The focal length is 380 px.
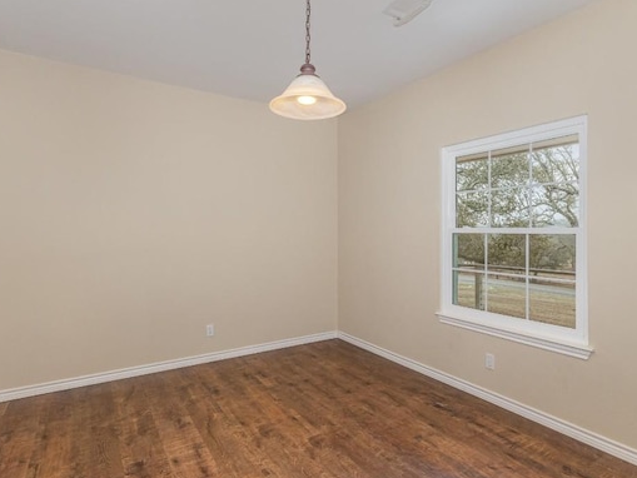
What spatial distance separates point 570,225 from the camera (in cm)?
262

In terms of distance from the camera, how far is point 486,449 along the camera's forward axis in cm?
239

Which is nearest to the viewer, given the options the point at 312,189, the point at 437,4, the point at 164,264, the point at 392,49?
the point at 437,4

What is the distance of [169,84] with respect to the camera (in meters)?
3.73

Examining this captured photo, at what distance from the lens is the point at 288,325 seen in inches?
179

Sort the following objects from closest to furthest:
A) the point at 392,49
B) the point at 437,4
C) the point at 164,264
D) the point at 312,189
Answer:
the point at 437,4 < the point at 392,49 < the point at 164,264 < the point at 312,189

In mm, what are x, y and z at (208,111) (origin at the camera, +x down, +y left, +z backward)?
(-1315, 1137, -3962)

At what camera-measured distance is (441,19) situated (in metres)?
2.60

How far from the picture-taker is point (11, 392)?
10.3 feet

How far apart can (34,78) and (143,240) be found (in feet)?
5.19

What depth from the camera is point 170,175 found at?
3775 millimetres

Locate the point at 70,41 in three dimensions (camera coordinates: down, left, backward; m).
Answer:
(-1.50, 1.88, -2.90)

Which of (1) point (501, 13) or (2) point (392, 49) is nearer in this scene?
(1) point (501, 13)

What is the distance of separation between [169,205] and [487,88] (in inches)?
119

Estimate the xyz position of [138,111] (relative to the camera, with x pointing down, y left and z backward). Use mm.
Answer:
(-1194, 1689, -3602)

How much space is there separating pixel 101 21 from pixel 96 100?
0.95 meters

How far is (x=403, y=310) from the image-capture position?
3.89 metres

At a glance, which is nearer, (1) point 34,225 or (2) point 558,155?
(2) point 558,155

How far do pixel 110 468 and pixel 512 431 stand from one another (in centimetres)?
252

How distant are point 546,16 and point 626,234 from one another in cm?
152

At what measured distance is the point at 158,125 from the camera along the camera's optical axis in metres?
3.70

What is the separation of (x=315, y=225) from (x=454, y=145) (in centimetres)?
195

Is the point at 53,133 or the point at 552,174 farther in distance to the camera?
the point at 53,133
